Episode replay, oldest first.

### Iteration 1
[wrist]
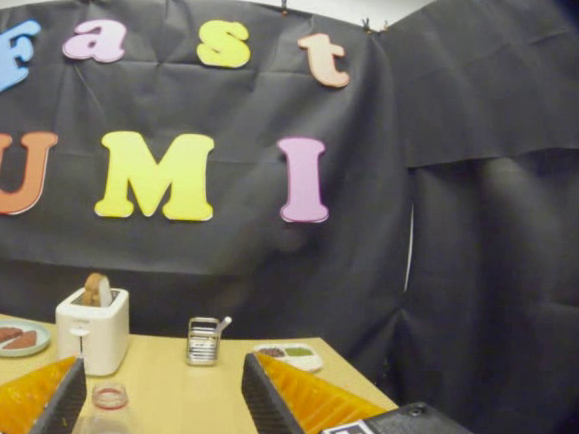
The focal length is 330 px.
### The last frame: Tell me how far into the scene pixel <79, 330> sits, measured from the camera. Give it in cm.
47.5

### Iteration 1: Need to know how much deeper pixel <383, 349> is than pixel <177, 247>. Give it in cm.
19.4


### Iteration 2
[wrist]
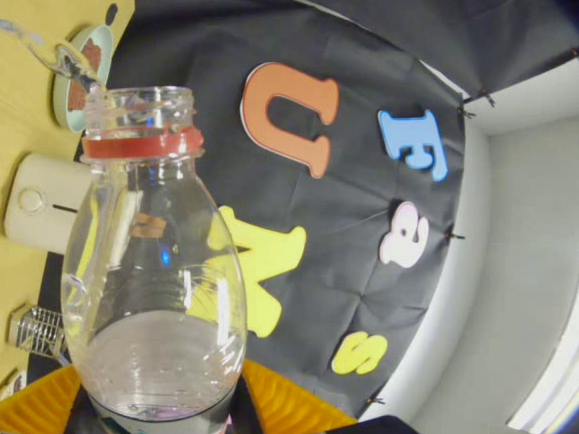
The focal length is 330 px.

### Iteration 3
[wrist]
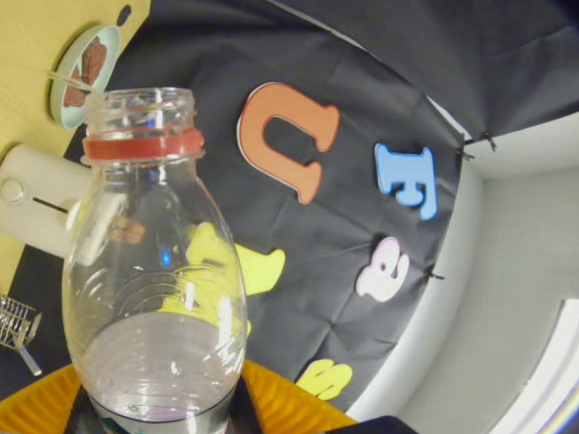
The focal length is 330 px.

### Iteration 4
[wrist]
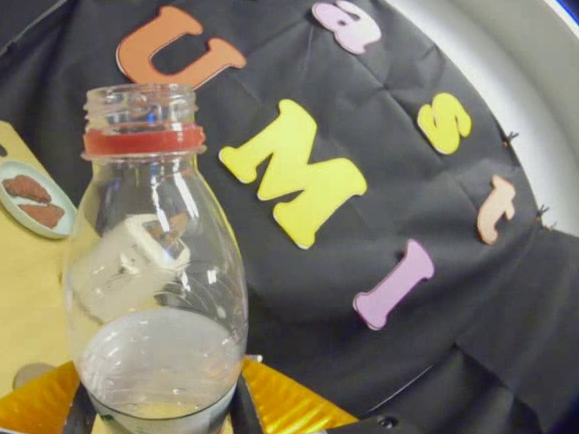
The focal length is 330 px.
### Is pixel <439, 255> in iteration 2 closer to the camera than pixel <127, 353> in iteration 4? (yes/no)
no

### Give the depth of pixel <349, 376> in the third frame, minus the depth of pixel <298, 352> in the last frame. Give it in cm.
30.1

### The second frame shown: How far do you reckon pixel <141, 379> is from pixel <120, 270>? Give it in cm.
4.1

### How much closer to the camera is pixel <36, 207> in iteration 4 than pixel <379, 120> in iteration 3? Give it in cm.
63.8

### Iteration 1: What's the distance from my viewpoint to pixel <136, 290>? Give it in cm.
82.3

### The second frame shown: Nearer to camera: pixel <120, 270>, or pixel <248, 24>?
pixel <120, 270>

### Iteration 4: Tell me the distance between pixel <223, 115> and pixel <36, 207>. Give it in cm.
54.5

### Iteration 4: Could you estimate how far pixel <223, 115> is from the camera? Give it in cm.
83.2

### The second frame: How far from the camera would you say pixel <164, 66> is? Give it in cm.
70.7

